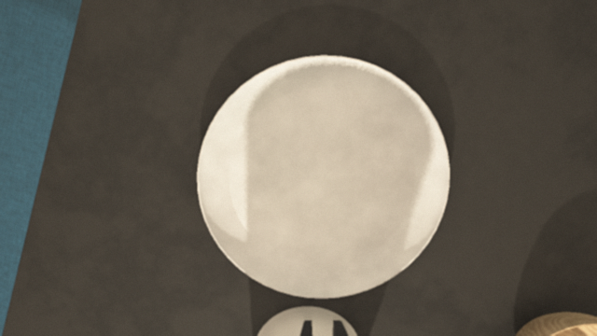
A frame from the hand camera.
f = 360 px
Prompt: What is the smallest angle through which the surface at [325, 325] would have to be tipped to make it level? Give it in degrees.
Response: 83

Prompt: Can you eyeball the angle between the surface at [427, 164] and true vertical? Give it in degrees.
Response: 65

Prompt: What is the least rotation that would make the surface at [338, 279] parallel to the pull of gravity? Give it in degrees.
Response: 64

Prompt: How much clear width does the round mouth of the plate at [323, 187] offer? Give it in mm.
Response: 190

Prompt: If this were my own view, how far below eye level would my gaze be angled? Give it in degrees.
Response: 76

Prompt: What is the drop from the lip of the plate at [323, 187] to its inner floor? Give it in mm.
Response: 13

